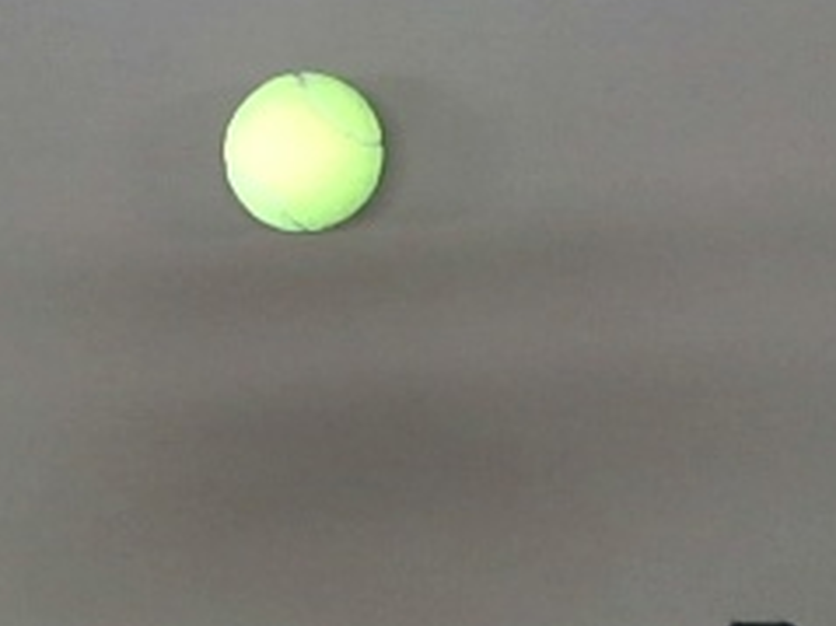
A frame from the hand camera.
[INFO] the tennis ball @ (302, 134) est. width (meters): 0.06
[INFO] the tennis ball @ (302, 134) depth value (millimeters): 550
